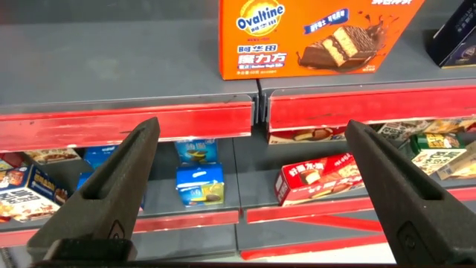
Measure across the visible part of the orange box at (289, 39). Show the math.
Real span ~ 17.7 cm
Edges: (219, 39), (396, 39)
Span in the image = 396 - 219 = 177 px
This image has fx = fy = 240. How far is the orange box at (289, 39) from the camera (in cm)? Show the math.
Depth = focal length * real span / span in the image = 240 * 17.7 / 177 = 24.0 cm
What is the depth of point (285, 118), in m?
0.274
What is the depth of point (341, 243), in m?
0.991
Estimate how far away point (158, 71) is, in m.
0.276
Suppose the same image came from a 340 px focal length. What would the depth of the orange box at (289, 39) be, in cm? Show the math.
Depth = focal length * real span / span in the image = 340 * 17.7 / 177 = 34.0 cm
